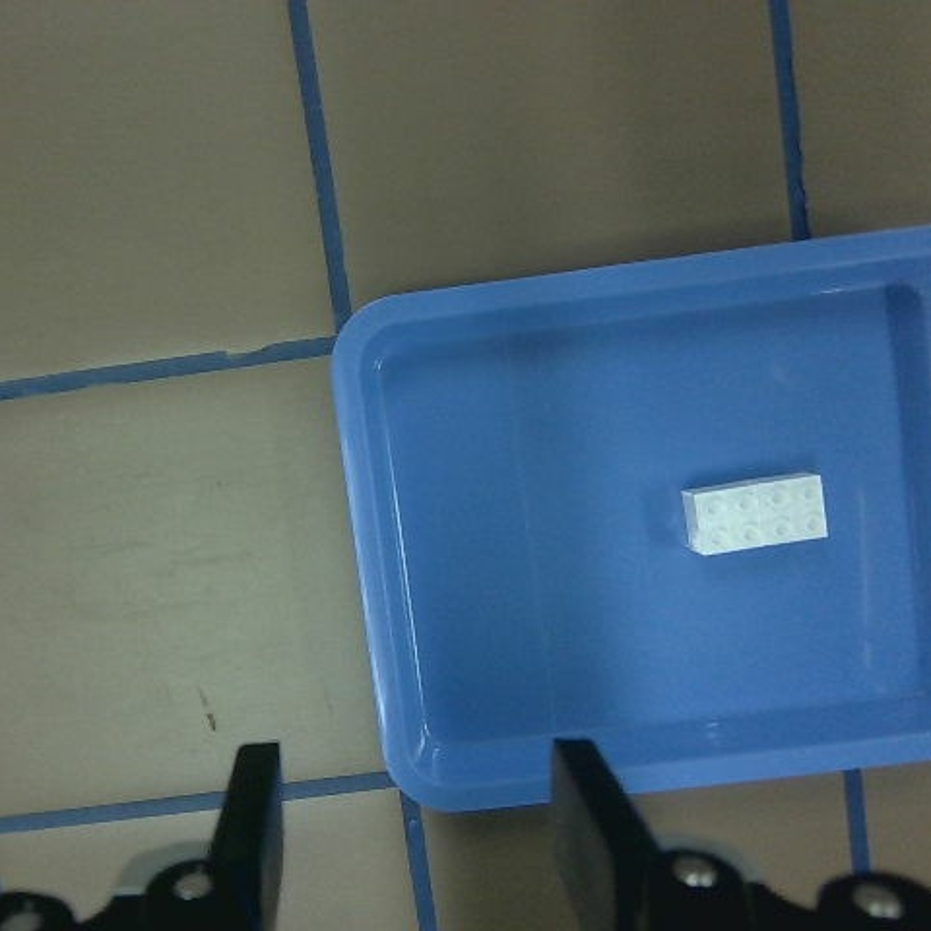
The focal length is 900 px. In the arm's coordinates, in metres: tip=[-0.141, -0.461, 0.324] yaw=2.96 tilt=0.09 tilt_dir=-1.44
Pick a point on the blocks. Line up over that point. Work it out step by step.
Blocks: at (755, 513)
Where the gripper would land: (390, 563)
Gap right in the picture ≈ 0.185 m
Gap up in the picture ≈ 0.025 m
Picture right, in the arm's axes = (cos(yaw), sin(yaw)) = (cos(2.96), sin(2.96)) = (-0.984, 0.181)
Picture up, in the arm's axes = (-sin(yaw), cos(yaw)) = (-0.181, -0.984)
Move = gap right * picture right + gap up * picture up = 0.185 * (-0.984, 0.181) + 0.025 * (-0.181, -0.984) = (-0.187, 0.009) m
Target = tip + move = (-0.141, -0.461) + (-0.187, 0.009) = (-0.328, -0.452) m
Distance to move = sqrt((-0.187)^2 + 0.009^2) = 0.187 m
Lined up already (within 0.02 m)? 0.187 >= 0.02, so no
